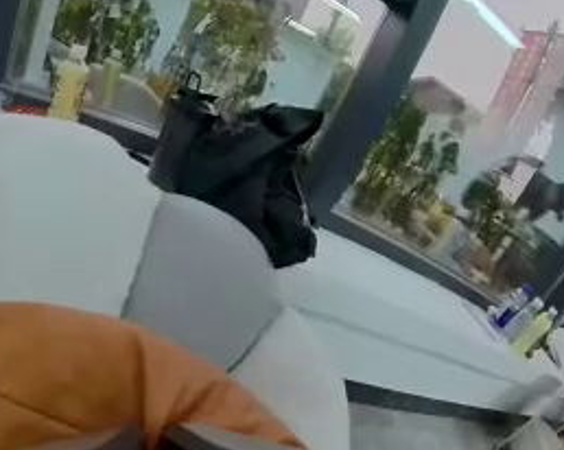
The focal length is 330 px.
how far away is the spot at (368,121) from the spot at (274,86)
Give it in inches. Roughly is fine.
approximately 10 inches
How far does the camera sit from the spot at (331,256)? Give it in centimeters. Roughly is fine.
approximately 85 centimeters
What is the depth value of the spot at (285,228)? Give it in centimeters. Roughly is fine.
approximately 56 centimeters
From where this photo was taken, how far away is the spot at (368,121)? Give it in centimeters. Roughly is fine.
approximately 88 centimeters
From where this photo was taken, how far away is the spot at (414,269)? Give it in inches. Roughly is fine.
approximately 49 inches
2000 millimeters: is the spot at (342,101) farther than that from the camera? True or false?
false
